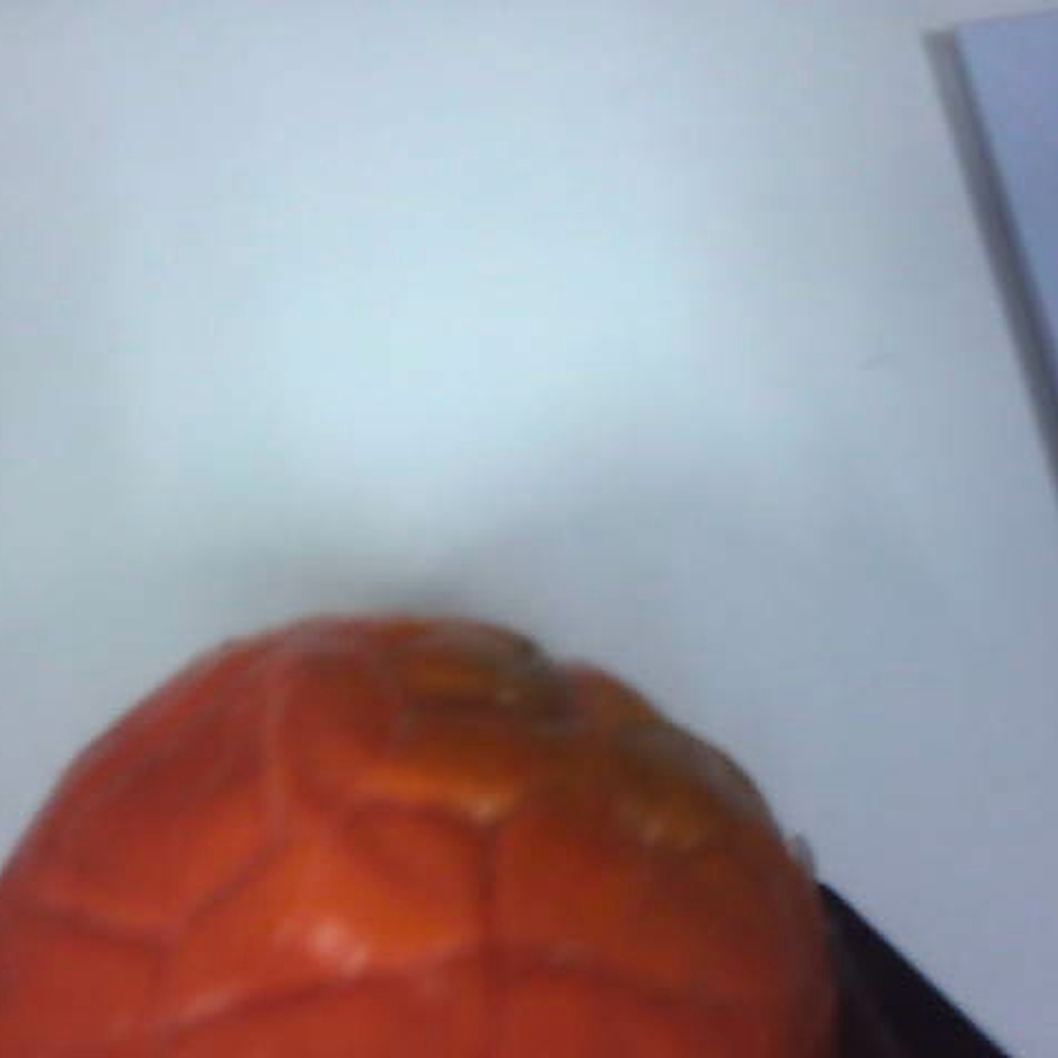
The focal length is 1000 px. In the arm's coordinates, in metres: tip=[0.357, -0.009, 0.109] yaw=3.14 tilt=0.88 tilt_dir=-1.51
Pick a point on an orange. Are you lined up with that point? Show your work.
Orange: pixel (375, 836)
Going straight down, the gripper lands at: (416, 932)
Error right in the picture: about 0.003 m
Error up in the picture: about 0.006 m
Picture right, in the arm's axes = (cos(yaw), sin(yaw)) = (cos(3.14), sin(3.14)) = (-1.000, 0.002)
Picture up, in the arm's axes = (-sin(yaw), cos(yaw)) = (-0.002, -1.000)
Move = error right * picture right + error up * picture up = 0.003 * (-1.000, 0.002) + 0.006 * (-0.002, -1.000) = (-0.003, -0.006) m
Target = tip + move = (0.357, -0.009) + (-0.003, -0.006) = (0.354, -0.015) m
Length of the move = sqrt((-0.003)^2 + (-0.006)^2) = 0.007 m
Lined up (within 0.02 m)? 0.007 < 0.02, so yes
